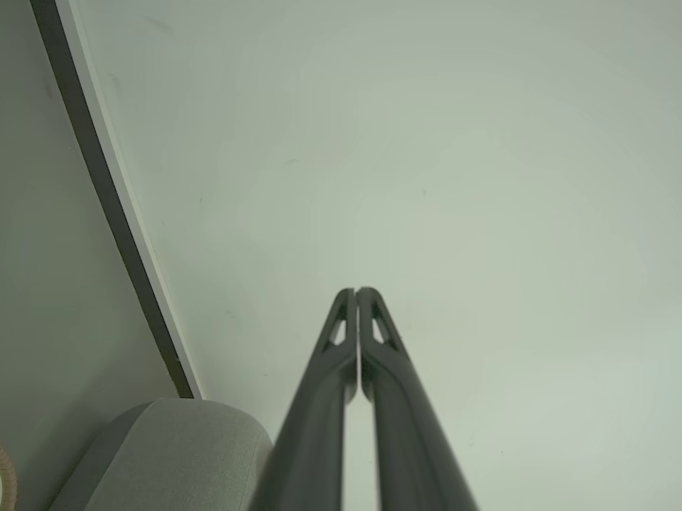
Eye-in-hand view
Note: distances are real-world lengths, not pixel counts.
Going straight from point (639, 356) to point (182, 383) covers 116.7 centimeters.
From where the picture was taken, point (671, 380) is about 83.2 centimeters away.
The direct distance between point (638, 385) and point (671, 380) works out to 8.5 centimeters.
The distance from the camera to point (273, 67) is 54.4 centimeters.
